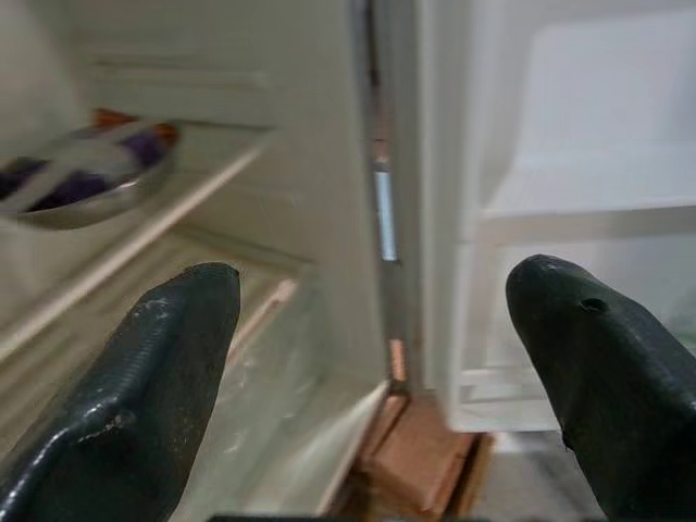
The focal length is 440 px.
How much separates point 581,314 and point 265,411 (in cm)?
55.2

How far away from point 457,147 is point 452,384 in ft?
0.991

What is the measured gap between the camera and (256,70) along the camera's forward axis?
0.396 m

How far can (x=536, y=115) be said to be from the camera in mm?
372

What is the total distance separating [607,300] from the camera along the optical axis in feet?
0.245

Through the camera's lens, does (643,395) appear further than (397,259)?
No

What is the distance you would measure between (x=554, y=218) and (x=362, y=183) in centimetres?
17.6

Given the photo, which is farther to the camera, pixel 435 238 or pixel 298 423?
pixel 298 423

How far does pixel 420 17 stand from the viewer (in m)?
0.270

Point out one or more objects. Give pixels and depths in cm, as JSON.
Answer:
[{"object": "metal bowl", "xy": [81, 181], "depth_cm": 34.2}]

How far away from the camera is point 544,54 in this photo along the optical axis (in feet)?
1.121

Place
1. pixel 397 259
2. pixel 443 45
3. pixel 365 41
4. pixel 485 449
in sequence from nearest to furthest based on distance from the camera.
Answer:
pixel 443 45 < pixel 365 41 < pixel 397 259 < pixel 485 449

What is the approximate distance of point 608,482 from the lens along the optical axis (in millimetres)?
70

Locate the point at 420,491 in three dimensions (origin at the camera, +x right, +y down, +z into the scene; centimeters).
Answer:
(10.0, 33.2, 63.9)

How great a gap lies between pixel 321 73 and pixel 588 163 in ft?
0.789

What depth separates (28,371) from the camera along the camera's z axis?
1.473 ft

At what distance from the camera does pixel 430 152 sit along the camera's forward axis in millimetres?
325

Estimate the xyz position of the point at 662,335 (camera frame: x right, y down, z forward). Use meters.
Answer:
(0.046, 0.011, 0.066)
